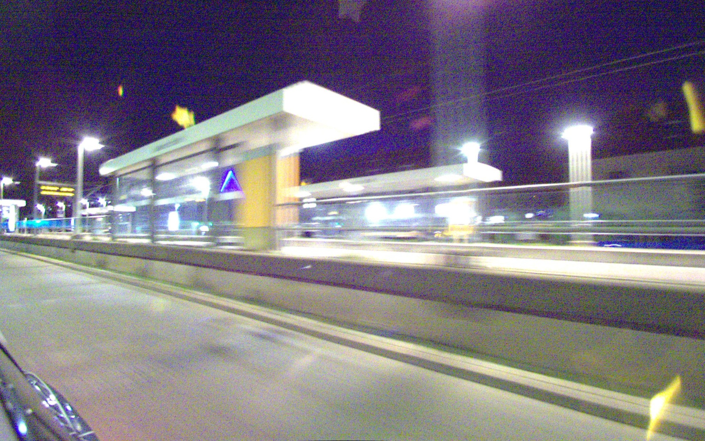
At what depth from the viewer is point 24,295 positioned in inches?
308

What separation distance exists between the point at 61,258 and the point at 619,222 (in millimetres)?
20008

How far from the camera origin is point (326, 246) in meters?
8.53

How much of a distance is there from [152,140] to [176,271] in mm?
3908

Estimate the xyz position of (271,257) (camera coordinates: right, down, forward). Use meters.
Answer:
(-1.32, 0.64, 6.40)

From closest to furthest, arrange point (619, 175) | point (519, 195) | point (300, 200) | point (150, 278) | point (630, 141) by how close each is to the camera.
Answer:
point (619, 175) < point (300, 200) < point (150, 278) < point (630, 141) < point (519, 195)

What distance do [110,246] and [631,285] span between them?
531 inches

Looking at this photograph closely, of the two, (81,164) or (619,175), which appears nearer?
(619,175)

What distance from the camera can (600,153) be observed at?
2361 centimetres

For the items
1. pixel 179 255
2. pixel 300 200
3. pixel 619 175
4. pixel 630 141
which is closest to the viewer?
pixel 619 175

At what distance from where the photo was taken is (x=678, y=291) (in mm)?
2887

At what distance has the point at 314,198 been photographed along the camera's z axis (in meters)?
6.08

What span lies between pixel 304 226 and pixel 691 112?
2844cm

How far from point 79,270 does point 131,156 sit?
14.5 ft

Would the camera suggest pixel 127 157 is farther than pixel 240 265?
Yes

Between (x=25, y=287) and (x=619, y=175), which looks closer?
(x=619, y=175)

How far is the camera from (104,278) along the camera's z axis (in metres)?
10.4

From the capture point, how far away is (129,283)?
9.43 metres

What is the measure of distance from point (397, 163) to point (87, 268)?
3397 centimetres

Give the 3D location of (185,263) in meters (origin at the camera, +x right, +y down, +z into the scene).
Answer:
(-3.85, 1.02, 8.74)

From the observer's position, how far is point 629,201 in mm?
22565

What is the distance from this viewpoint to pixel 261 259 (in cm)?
662

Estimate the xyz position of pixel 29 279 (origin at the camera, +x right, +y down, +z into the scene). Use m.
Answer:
(-9.07, 1.66, 10.47)
